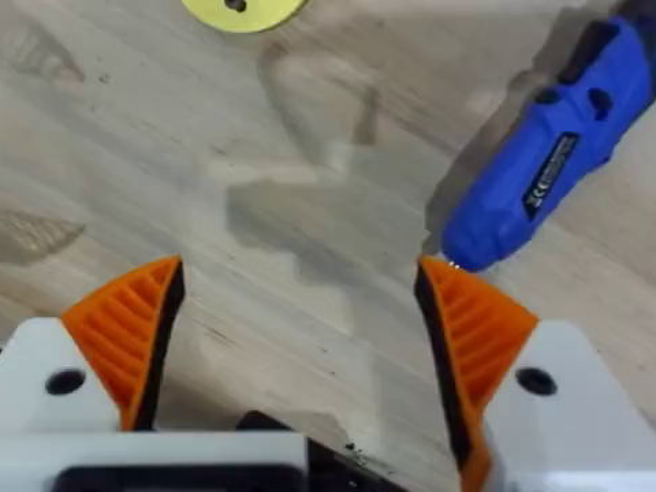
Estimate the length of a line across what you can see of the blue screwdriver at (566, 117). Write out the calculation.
Actual size: about 5.0 cm
Edge pixels: (537, 95), (611, 152)
Size in the image = sqrt((611 - 537)^2 + (152 - 95)^2) = 93 px
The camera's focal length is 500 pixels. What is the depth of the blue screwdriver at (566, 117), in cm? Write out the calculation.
Distance = focal length * actual size / size in the image = 500 * 5.0 / 93 = 26.9 cm
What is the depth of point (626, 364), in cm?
35.8
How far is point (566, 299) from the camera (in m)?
0.345
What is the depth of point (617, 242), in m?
0.327
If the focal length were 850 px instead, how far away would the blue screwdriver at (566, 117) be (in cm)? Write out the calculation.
Distance = focal length * actual size / size in the image = 850 * 5.0 / 93 = 45.7 cm
